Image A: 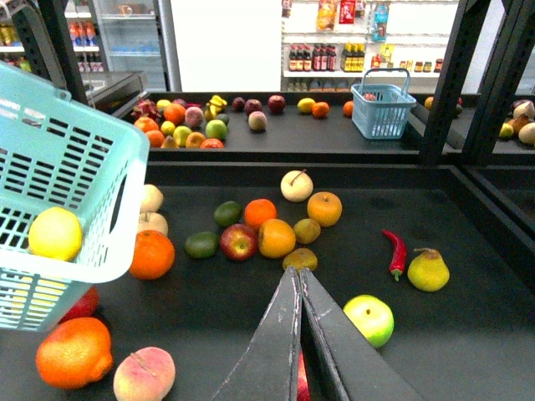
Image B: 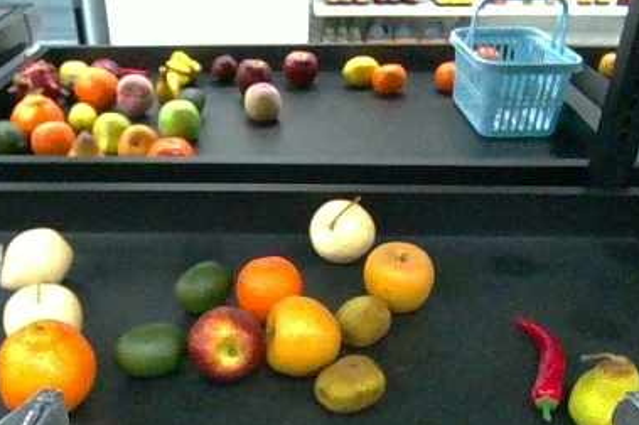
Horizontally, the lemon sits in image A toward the left.
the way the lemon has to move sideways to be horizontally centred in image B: left.
